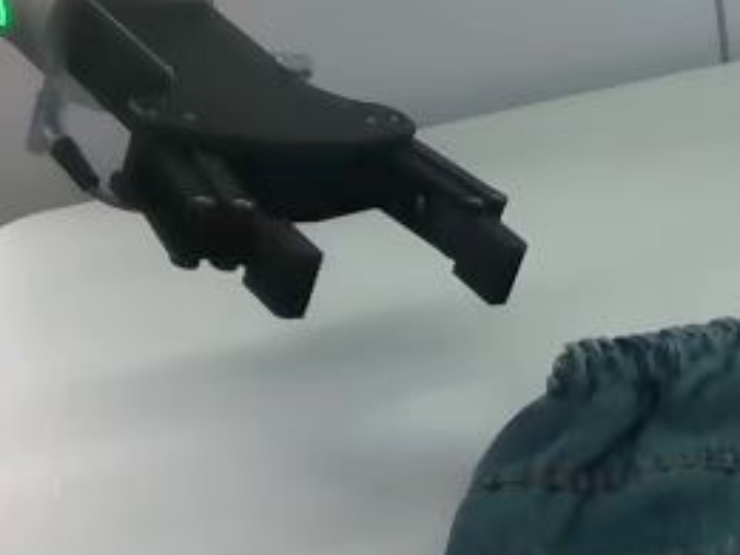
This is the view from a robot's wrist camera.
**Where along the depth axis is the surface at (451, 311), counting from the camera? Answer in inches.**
26.3 inches.

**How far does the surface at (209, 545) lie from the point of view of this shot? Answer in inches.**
21.1 inches.

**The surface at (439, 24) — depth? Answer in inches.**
34.7 inches.

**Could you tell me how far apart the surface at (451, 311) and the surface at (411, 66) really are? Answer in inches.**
10.0 inches.

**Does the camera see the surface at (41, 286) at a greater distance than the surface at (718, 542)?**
Yep.

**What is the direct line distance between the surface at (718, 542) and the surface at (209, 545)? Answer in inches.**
6.2 inches.

